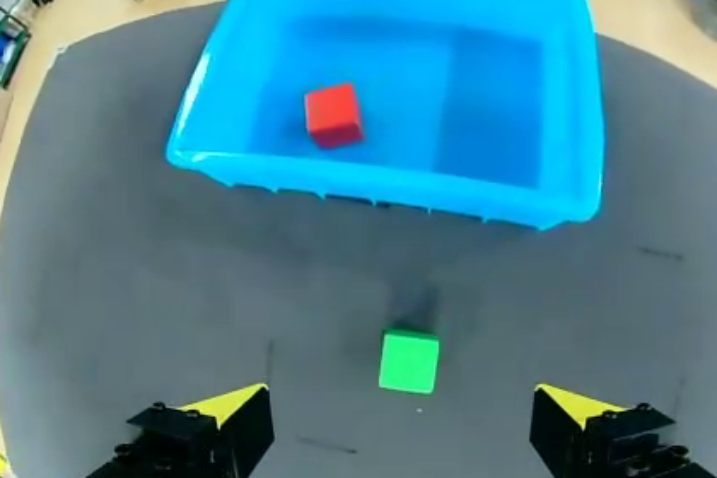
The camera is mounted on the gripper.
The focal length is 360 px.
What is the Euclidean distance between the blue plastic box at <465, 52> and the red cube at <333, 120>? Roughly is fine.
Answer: roughly 11 cm
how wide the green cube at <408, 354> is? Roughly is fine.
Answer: Looks like 3 cm.
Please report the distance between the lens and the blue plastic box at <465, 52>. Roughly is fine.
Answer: Somewhere near 23 cm.
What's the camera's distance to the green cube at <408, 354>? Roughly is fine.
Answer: I'd say 19 cm.
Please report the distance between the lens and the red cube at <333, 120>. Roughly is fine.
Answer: About 20 cm.
